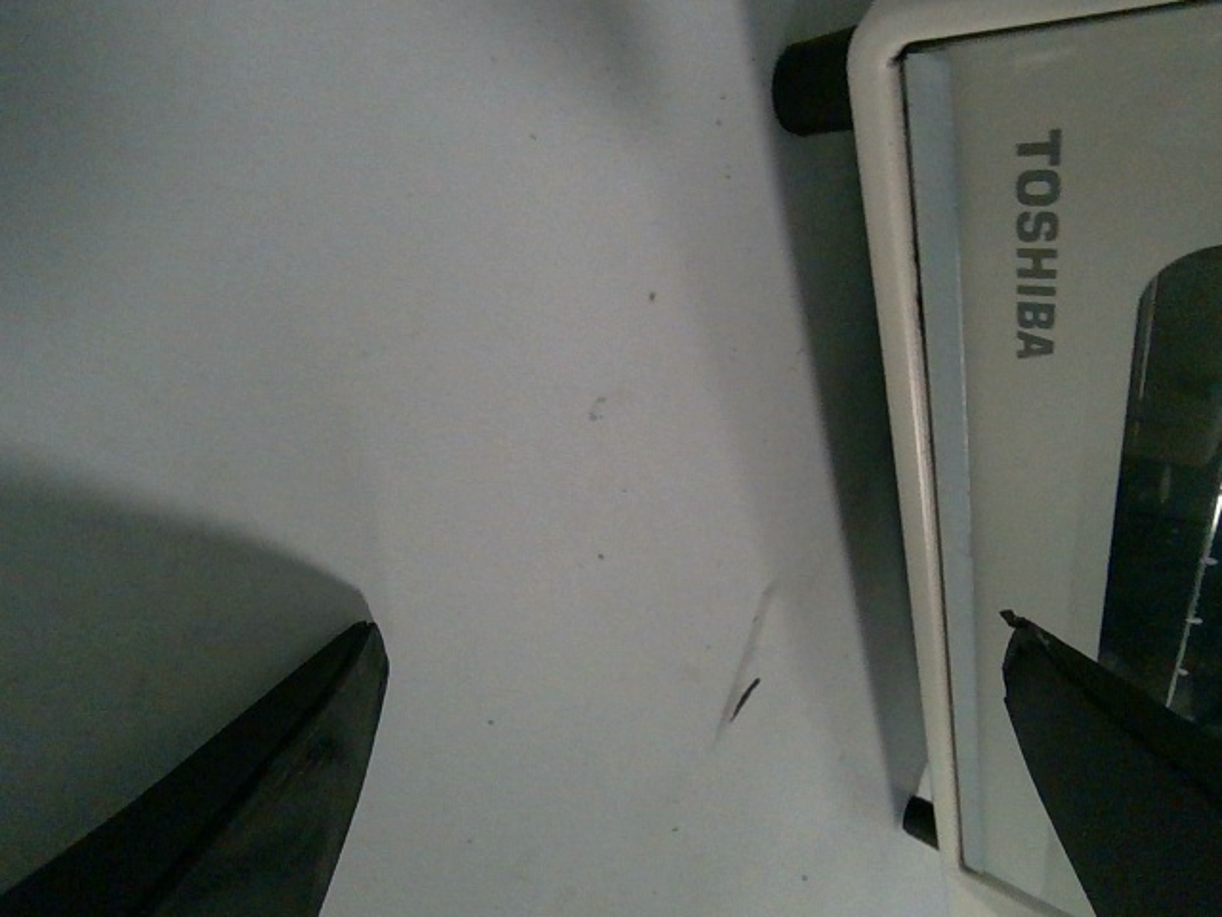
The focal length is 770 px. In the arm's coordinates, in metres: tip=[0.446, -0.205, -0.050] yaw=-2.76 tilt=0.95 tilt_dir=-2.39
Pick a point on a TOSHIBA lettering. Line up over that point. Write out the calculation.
TOSHIBA lettering: at (1032, 245)
Spot straight below the gripper: (522, 580)
Error right in the picture ≈ 0.061 m
Error up in the picture ≈ 0.053 m
Picture right, in the arm's axes = (cos(yaw), sin(yaw)) = (cos(-2.76), sin(-2.76)) = (-0.928, -0.372)
Picture up, in the arm's axes = (-sin(yaw), cos(yaw)) = (0.372, -0.928)
Move = error right * picture right + error up * picture up = 0.061 * (-0.928, -0.372) + 0.053 * (0.372, -0.928) = (-0.037, -0.072) m
Goal = tip + move = (0.446, -0.205) + (-0.037, -0.072) = (0.409, -0.277) m
Distance to move = sqrt((-0.037)^2 + (-0.072)^2) = 0.081 m
Lined up to begin with (within 0.02 m)? 0.081 >= 0.02, so no
